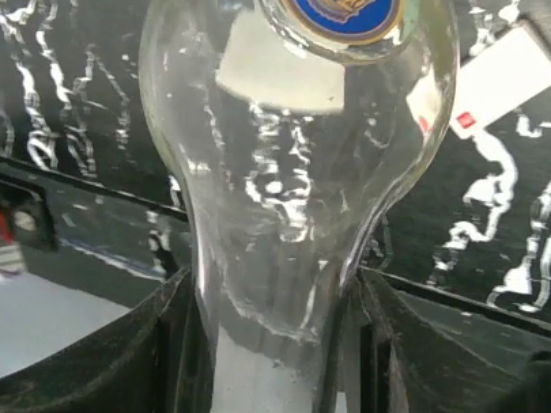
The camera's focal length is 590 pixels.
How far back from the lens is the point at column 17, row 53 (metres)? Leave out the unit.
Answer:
0.445
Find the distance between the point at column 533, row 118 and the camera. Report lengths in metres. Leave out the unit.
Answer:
0.290
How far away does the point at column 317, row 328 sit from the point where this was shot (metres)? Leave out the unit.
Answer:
0.131
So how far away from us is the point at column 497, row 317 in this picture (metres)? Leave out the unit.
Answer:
0.362
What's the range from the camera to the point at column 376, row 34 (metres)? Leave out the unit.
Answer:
0.127
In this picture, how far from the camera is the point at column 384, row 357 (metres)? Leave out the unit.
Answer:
0.086
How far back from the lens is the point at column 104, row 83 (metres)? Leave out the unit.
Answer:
0.420
